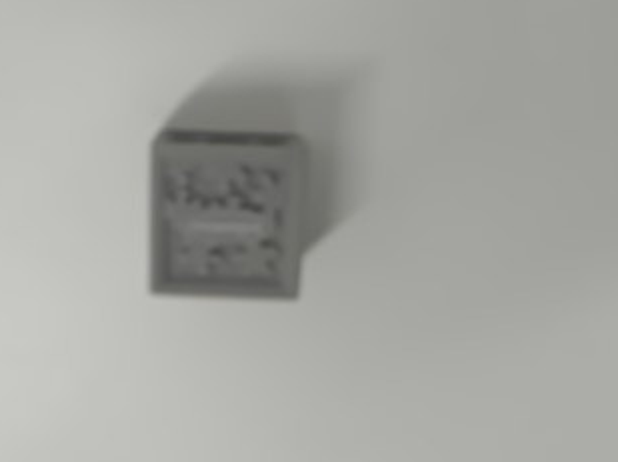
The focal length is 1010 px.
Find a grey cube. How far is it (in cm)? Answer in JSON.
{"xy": [227, 195], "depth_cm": 35.6}
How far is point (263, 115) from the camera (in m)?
0.40
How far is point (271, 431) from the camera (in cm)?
43.4
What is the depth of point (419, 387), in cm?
42.7
